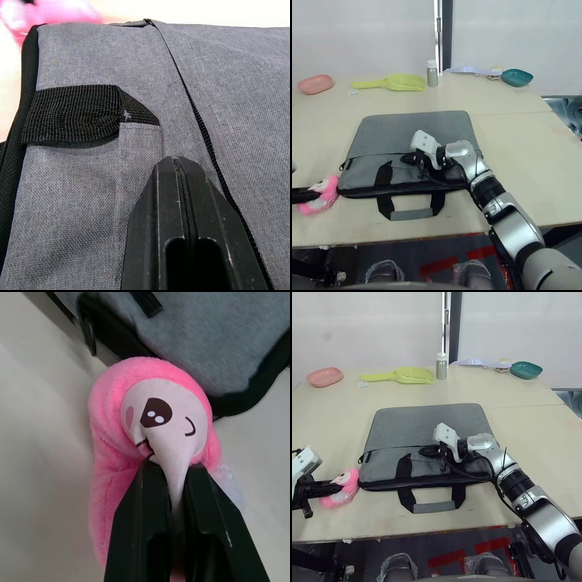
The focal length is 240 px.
The segment joining pixel (276, 244) and the black zipper at (203, 130) has a length of 5.2 cm.
The black zipper at (203, 130) is at a depth of 10.4 cm.
Given pixel (217, 101) and pixel (276, 244), the farther one from the lens is pixel (217, 101).
Depth-wise, pixel (139, 103) exceeds pixel (139, 199) by 4.7 cm.
The depth at pixel (222, 115) is 10.8 cm.
